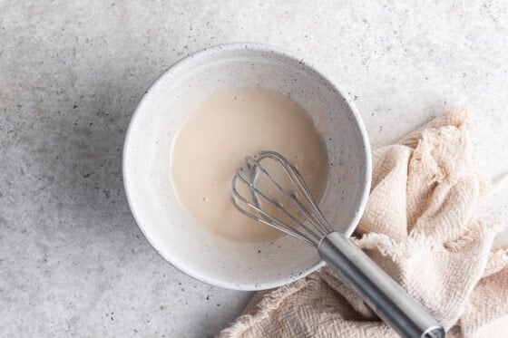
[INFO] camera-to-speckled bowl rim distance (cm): 65.5
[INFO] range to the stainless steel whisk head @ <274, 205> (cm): 69.0
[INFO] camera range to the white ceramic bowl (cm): 69.9
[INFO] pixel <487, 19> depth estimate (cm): 74.4
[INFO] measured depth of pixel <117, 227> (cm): 73.7
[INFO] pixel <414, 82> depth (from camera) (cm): 74.2
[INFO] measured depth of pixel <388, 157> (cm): 71.5
